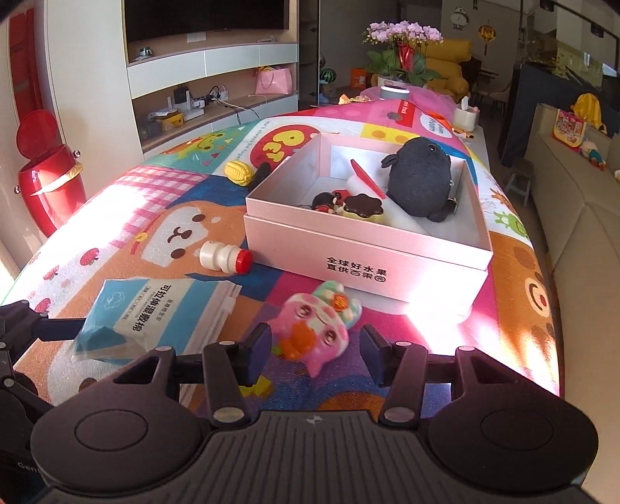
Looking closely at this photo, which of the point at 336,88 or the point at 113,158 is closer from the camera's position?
the point at 113,158

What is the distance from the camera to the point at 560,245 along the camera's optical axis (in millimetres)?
887

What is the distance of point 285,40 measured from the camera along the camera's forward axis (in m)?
2.080

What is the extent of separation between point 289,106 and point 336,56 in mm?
1517

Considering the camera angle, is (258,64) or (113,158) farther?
(258,64)

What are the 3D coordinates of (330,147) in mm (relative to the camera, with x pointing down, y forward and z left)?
(-152, 364, -22)

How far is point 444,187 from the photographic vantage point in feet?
0.934

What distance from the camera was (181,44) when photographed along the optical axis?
1.357m

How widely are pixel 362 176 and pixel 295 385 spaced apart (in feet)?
0.774

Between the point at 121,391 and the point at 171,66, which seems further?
the point at 171,66

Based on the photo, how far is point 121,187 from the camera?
15.57 inches

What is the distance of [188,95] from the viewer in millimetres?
1727

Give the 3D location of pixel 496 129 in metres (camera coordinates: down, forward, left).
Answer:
(-1.540, 2.631, -2.129)

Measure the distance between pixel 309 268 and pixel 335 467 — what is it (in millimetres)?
205

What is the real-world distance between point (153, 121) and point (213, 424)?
6.391 ft

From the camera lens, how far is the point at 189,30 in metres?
1.305

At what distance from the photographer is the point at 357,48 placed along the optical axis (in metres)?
3.440

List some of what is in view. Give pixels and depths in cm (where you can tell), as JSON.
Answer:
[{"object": "red bin", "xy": [51, 185]}, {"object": "pink cartoon toy", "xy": [316, 329]}, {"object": "red cap", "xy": [243, 261], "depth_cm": 23.7}, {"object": "pink box", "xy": [360, 268], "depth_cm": 22.4}, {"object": "dark plush", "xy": [422, 178], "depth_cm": 28.0}]
